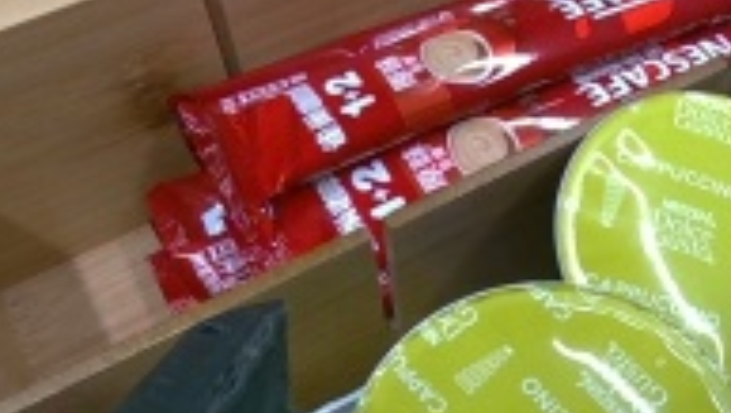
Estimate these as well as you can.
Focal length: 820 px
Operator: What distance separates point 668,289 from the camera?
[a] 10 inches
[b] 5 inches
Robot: b
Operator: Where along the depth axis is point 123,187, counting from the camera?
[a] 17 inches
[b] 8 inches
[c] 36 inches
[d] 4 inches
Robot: b
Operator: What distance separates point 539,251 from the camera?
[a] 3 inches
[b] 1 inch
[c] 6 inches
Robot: c
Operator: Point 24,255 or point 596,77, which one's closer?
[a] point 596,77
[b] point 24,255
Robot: a
